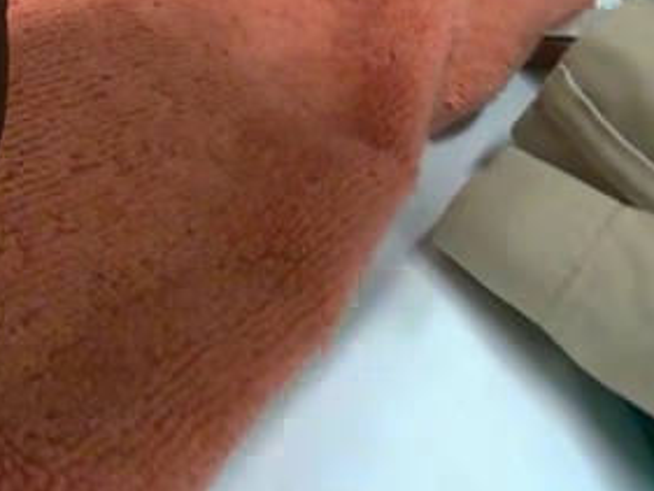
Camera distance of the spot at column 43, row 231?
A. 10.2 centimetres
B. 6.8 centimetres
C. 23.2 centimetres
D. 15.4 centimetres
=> D
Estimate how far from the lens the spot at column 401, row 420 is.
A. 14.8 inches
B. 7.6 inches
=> B
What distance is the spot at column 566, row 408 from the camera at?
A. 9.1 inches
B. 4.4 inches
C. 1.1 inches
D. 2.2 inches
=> A
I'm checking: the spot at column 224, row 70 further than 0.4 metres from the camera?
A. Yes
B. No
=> B
